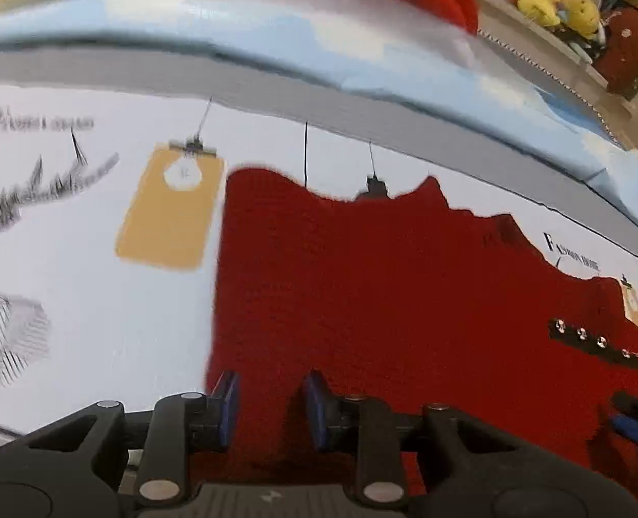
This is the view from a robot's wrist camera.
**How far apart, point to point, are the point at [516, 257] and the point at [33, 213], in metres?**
0.408 m

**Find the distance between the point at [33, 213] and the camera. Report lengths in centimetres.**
21.9 cm

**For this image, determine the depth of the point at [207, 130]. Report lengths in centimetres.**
31.8 cm

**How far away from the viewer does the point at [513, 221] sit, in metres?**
0.351 m

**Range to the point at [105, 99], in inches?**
12.0 in

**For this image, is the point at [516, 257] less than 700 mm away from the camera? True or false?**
true

